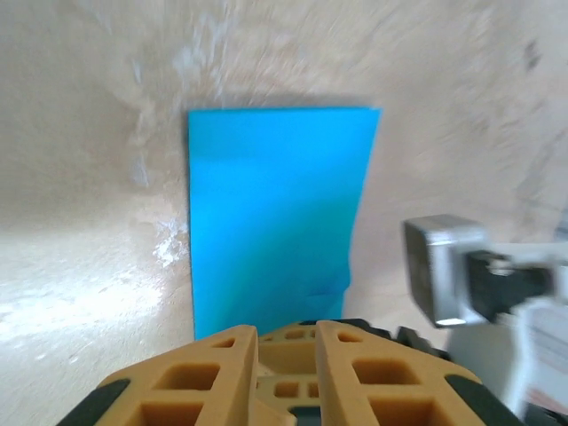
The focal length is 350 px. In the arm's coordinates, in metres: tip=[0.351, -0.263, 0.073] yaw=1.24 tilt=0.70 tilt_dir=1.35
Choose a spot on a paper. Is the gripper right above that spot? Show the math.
Paper: at (275, 213)
Going straight down, the gripper lands at: (189, 255)
Gap right in the picture ≈ 0.042 m
Gap up in the picture ≈ 0.008 m
Picture right, in the arm's axes = (cos(yaw), sin(yaw)) = (cos(1.24), sin(1.24)) = (0.325, 0.946)
Picture up, in the arm's axes = (-sin(yaw), cos(yaw)) = (-0.946, 0.325)
Move = gap right × picture right + gap up × picture up = 0.042 × (0.325, 0.946) + 0.008 × (-0.946, 0.325) = (0.006, 0.042) m
New position = tip + move = (0.351, -0.263) + (0.006, 0.042) = (0.357, -0.221) m
Length of the move = √(0.006² + 0.042²) = 0.042 m
Lined up (within 0.02 m)? 0.042 ≥ 0.02, so no
